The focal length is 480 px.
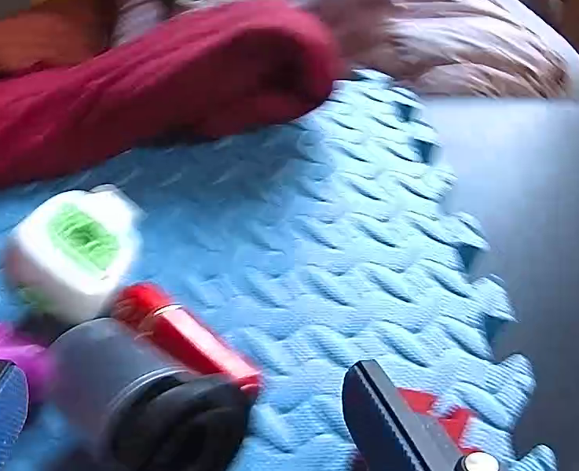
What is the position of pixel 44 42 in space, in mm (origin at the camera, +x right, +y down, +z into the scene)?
(-309, -257, 534)

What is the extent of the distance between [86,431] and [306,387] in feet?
0.30

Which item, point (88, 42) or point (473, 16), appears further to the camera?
point (88, 42)

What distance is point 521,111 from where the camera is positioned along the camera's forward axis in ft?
1.22

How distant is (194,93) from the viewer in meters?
0.27

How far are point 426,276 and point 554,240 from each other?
10.0 cm

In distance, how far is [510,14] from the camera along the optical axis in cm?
48.5

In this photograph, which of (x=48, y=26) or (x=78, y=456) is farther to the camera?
(x=48, y=26)

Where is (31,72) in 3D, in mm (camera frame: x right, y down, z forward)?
(-283, -186, 464)

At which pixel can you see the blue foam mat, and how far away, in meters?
[273, 233], 0.254 meters

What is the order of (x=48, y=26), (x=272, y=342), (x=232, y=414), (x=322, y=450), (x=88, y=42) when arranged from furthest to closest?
(x=88, y=42)
(x=48, y=26)
(x=272, y=342)
(x=322, y=450)
(x=232, y=414)

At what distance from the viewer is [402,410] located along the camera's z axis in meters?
0.10

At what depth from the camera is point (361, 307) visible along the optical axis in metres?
0.22

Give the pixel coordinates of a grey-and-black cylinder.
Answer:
[152,418]

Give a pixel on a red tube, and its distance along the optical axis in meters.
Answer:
[187, 336], 0.180 meters

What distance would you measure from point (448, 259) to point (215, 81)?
0.535 ft

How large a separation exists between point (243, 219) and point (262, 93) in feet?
0.27

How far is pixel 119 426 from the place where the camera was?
131 millimetres

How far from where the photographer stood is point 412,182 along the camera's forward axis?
0.29m

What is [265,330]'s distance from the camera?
21.3 centimetres
